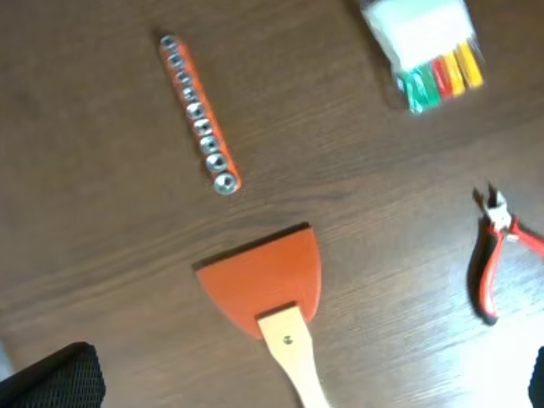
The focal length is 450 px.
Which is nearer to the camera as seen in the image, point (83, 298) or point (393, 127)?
point (393, 127)

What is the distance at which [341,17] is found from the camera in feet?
1.099

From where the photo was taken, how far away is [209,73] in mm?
345

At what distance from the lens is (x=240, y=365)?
1.228ft

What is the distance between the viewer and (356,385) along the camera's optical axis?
372mm

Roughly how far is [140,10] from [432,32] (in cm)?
21.4

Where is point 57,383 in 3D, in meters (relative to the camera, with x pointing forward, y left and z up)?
(0.083, 0.038, -0.032)

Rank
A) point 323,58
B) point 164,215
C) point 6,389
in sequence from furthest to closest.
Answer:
1. point 164,215
2. point 323,58
3. point 6,389

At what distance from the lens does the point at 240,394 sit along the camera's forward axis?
37.8 centimetres

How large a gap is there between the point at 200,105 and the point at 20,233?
0.176m

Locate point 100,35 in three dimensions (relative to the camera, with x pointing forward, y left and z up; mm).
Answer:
(346, 127, 126)

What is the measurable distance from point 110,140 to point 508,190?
31.6 cm

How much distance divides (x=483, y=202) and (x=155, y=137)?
0.264 meters

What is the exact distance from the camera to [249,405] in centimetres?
37.9

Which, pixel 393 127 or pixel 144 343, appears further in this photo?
pixel 144 343

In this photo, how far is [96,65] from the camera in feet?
1.144

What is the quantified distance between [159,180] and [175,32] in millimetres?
112

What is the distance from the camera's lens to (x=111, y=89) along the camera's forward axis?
350mm

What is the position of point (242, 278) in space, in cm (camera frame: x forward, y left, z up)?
(35.8, 2.2, -5.9)

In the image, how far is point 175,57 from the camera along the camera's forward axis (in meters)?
0.330

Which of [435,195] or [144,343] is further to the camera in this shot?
[144,343]

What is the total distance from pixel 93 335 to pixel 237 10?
0.920ft

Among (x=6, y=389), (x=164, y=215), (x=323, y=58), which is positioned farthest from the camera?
(x=164, y=215)
